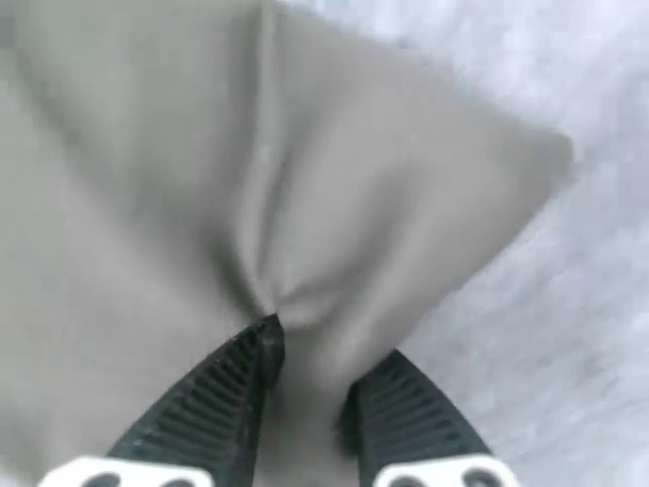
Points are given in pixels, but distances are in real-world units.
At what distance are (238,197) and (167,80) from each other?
0.110 ft

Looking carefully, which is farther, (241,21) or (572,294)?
(572,294)

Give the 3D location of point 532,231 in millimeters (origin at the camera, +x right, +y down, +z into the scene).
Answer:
(60, -4, 140)

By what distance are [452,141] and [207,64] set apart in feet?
0.214

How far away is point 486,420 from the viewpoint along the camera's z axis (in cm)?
17.2

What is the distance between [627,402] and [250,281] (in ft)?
0.493

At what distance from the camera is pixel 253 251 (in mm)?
130

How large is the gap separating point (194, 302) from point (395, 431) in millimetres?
76

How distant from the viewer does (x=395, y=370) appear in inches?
4.12

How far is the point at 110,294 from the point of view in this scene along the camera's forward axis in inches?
5.32

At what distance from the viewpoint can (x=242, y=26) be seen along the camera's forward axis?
0.110 m

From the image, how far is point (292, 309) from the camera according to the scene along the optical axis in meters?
0.128

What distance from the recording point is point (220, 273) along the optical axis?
0.134 metres

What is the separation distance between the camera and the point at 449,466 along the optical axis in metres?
0.075

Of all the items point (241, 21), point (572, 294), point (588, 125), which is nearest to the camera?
point (241, 21)

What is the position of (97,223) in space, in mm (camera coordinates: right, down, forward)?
(-66, -6, 127)

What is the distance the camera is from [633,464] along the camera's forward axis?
0.190 meters

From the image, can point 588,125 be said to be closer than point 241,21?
No

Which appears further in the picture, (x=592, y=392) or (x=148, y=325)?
(x=592, y=392)

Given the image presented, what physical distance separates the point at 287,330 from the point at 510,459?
0.386 ft

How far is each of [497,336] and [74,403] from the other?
14.1cm

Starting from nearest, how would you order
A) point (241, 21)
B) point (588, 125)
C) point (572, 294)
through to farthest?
point (241, 21) → point (588, 125) → point (572, 294)

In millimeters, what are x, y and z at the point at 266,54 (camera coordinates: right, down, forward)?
(-17, -47, 112)
